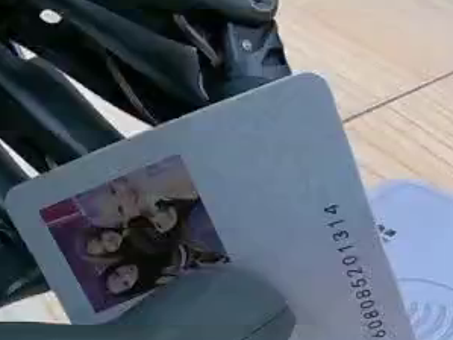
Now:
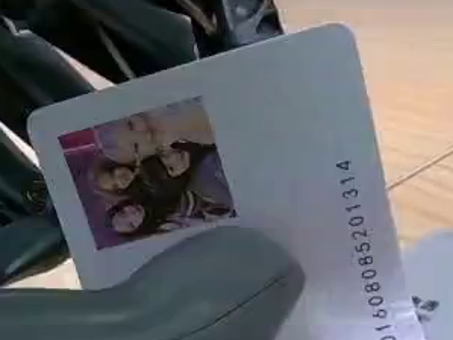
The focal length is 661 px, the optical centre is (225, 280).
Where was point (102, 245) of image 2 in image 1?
moved
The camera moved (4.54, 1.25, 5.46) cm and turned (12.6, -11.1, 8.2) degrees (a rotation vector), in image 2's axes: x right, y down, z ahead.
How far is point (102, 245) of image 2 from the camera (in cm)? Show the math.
Match in image 1: it moved, so can't triangulate
Depth by eye: about 12.0 cm
